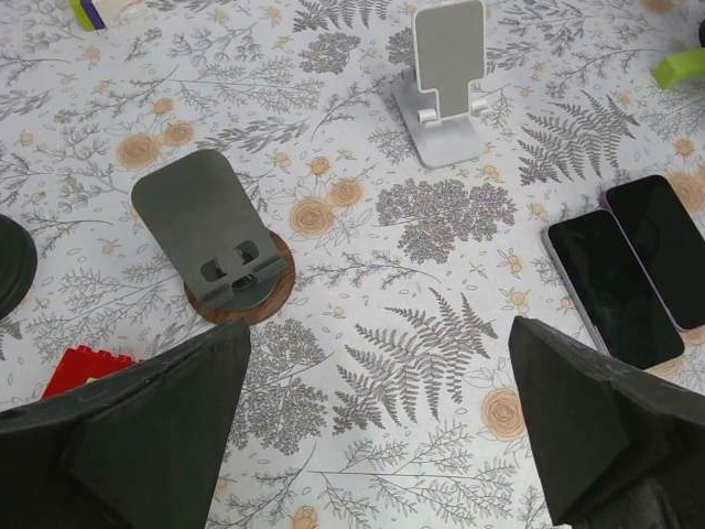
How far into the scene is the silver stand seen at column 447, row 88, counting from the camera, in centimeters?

41.2 cm

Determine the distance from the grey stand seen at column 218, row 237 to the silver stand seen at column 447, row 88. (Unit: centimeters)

23.5 cm

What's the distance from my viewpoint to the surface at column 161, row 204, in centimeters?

32.1 cm

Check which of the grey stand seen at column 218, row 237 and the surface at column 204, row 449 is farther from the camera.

The grey stand seen at column 218, row 237

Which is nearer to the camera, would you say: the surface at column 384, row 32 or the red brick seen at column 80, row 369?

The red brick seen at column 80, row 369

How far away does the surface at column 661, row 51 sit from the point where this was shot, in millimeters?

515 mm

